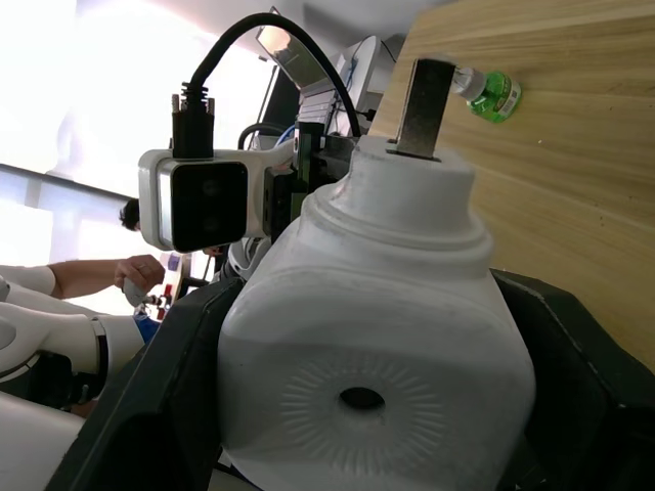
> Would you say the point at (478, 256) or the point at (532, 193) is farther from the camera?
The point at (532, 193) is farther.
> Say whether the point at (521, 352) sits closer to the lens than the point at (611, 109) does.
yes
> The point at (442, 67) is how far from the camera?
Close to 6.8 centimeters.
